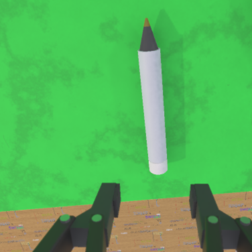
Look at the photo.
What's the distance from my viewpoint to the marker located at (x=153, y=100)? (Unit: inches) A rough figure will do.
10 in
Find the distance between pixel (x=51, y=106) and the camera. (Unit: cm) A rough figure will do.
28 cm
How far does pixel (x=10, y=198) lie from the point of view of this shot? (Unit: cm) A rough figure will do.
33 cm
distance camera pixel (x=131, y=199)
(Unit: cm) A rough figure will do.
32 cm
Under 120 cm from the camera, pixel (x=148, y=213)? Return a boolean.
False
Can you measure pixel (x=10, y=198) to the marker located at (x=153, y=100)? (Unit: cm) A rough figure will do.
20 cm
